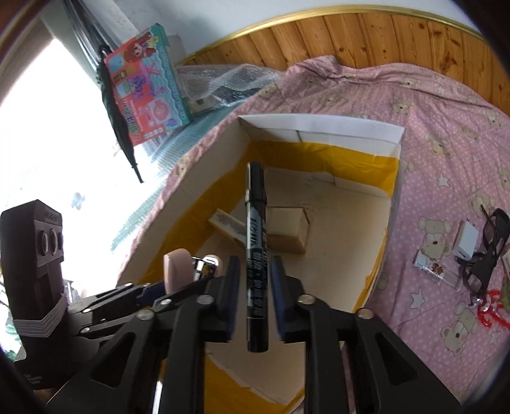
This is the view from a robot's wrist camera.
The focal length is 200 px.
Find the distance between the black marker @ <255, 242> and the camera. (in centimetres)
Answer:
11.4 cm.
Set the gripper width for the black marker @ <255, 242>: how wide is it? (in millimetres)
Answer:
12 mm.
